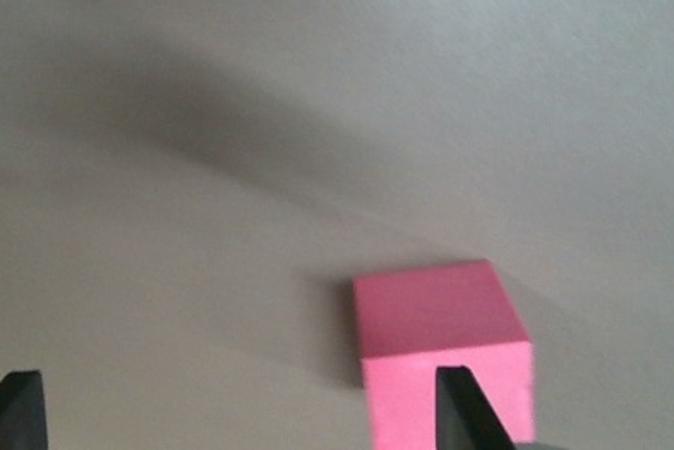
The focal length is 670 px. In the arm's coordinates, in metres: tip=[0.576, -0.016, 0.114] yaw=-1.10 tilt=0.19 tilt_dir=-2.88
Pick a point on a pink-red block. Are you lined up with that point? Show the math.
Pink-red block: pixel (446, 315)
Where the gripper would land: (267, 195)
Error right in the picture ≈ 0.070 m
Error up in the picture ≈ -0.035 m
Picture right, in the arm's axes = (cos(yaw), sin(yaw)) = (cos(-1.10), sin(-1.10)) = (0.454, -0.891)
Picture up, in the arm's axes = (-sin(yaw), cos(yaw)) = (0.891, 0.454)
Move = error right · picture right + error up · picture up = 0.070 · (0.454, -0.891) + (-0.035) · (0.891, 0.454) = (0.001, -0.078) m
New position = tip + move = (0.576, -0.016) + (0.001, -0.078) = (0.577, -0.094) m
Length of the move = √(0.001² + (-0.078)²) = 0.078 m
Lined up (within 0.02 m)? 0.078 ≥ 0.02, so no
